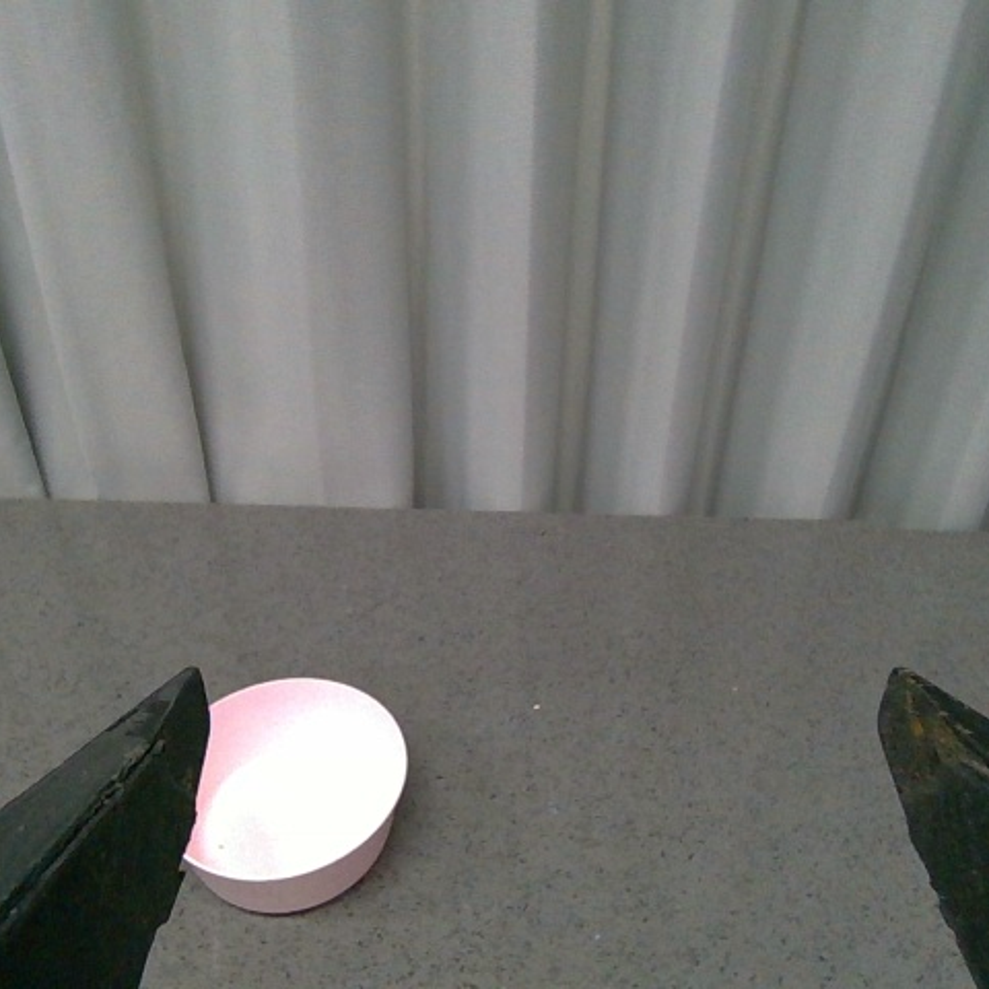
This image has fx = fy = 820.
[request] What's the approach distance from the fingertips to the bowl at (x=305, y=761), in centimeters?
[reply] Approximately 25.3 cm.
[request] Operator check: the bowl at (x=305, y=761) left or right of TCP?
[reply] My answer: left.
